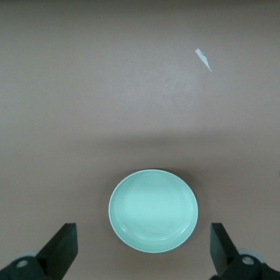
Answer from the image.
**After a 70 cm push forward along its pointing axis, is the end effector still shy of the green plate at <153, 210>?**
No

